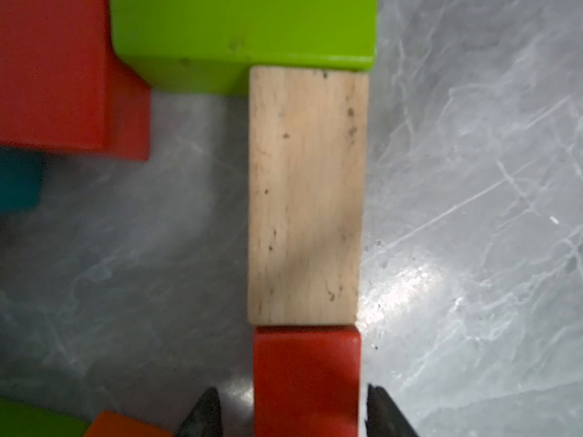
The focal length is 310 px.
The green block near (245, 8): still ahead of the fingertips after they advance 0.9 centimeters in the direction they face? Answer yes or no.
Yes

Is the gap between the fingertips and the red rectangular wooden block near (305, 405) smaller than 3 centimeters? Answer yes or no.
Yes

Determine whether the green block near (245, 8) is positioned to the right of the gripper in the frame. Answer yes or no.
No

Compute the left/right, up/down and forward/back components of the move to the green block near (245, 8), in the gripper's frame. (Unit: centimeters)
left: 1.3; up: 9.8; forward: 2.2

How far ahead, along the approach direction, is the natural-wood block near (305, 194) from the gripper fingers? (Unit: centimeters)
1.0

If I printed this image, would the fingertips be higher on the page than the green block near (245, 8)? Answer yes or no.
No

